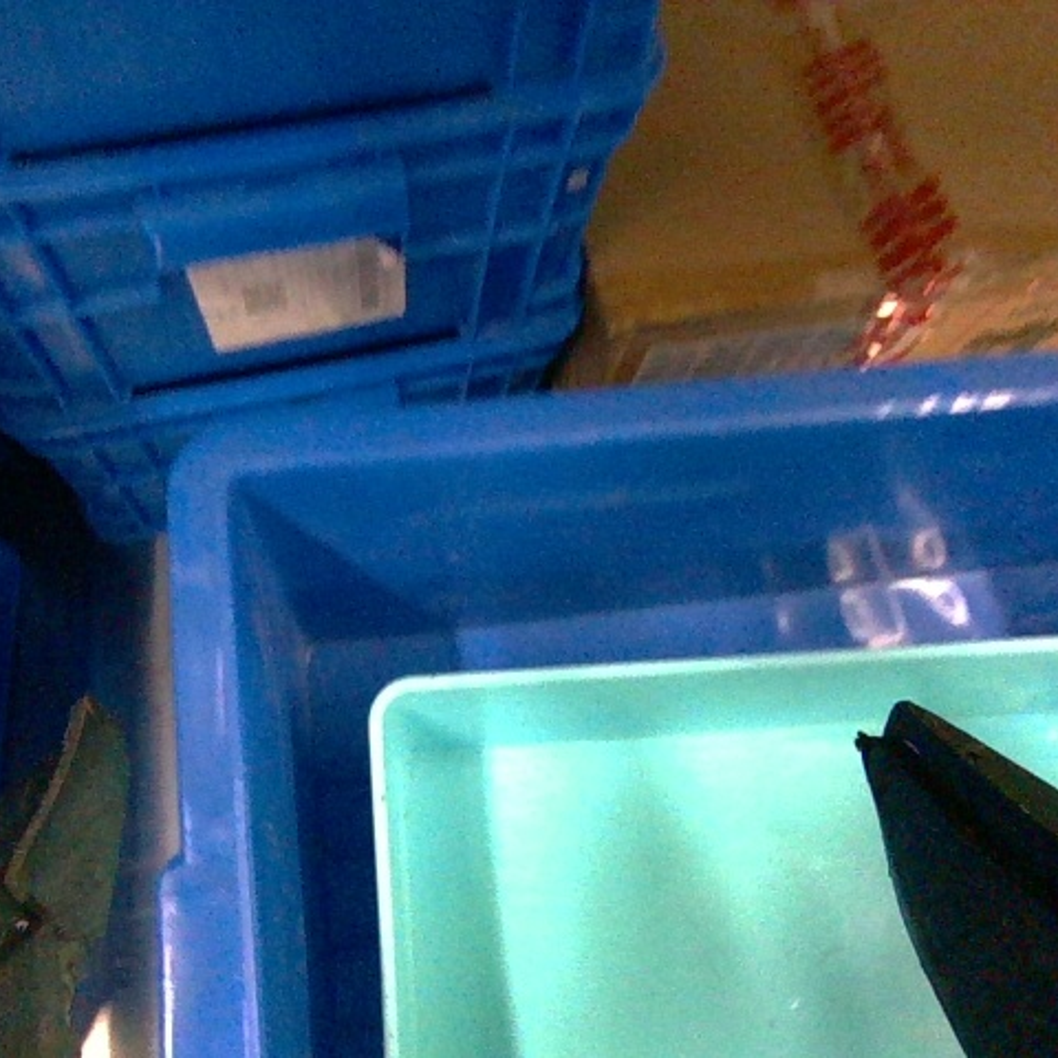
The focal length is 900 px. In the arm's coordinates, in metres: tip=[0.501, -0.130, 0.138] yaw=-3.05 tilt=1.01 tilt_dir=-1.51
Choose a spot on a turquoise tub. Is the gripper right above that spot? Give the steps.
Turquoise tub: pixel (668, 884)
Spot straight below the gripper: (431, 936)
Offset right in the image: about 0.098 m
Offset up in the image: about 0.017 m
Image right, in the arm's axes = (cos(yaw), sin(yaw)) = (cos(-3.05), sin(-3.05)) = (-0.996, -0.091)
Image up, in the arm's axes = (-sin(yaw), cos(yaw)) = (0.091, -0.996)
Move = offset right * image right + offset up * image up = 0.098 * (-0.996, -0.091) + 0.017 * (0.091, -0.996) = (-0.096, -0.026) m
Goal = tip + move = (0.501, -0.130) + (-0.096, -0.026) = (0.405, -0.156) m
Distance to move = sqrt((-0.096)^2 + (-0.026)^2) = 0.099 m
Lined up (within 0.02 m)? 0.099 >= 0.02, so no
